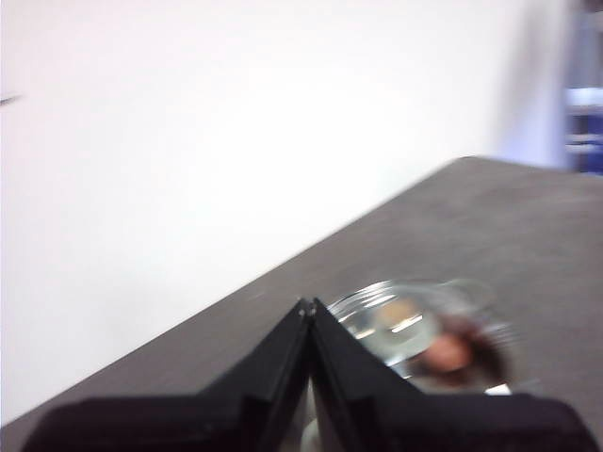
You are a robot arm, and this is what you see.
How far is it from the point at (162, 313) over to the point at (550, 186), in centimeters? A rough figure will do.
84cm.
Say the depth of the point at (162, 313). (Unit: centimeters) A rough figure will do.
78cm.
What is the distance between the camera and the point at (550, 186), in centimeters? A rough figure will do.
94cm.
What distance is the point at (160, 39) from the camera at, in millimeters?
620mm.
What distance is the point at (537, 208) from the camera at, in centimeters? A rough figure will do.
87cm.
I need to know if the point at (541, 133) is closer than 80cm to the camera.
No.
